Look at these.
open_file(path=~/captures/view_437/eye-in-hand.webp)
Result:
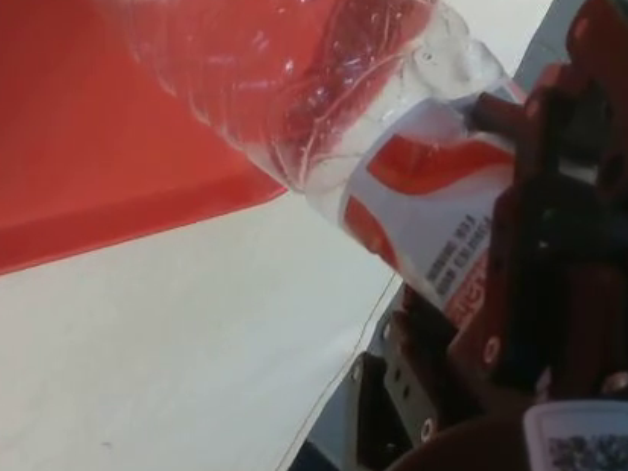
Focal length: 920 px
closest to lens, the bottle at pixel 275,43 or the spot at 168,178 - The bottle at pixel 275,43.
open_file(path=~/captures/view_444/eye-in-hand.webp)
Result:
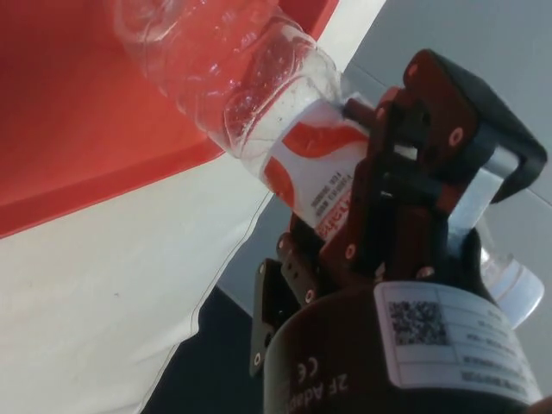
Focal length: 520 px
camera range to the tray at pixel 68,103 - 26.7 cm.
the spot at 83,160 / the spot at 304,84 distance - 15.7 cm.
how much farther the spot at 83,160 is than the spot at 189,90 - 7.1 cm.
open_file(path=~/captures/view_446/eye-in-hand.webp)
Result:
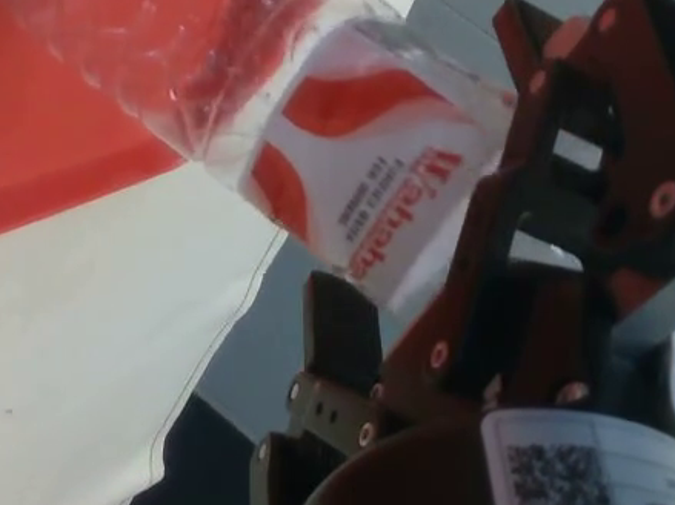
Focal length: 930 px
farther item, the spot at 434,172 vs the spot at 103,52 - The spot at 103,52.
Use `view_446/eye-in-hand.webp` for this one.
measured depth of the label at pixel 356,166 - 20.9 cm.
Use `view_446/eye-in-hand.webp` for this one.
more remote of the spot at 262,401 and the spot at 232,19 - The spot at 262,401.
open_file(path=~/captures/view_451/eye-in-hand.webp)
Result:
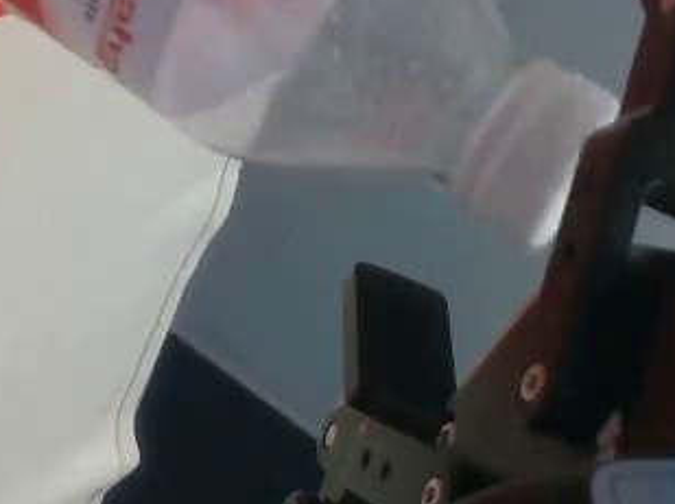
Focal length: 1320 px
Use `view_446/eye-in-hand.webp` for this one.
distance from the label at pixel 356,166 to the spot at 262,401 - 96.6 cm.
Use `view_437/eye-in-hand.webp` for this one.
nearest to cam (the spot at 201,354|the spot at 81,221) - The spot at 81,221.
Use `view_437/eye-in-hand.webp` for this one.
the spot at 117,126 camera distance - 34.6 cm.
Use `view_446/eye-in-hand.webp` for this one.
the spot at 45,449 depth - 56.1 cm.
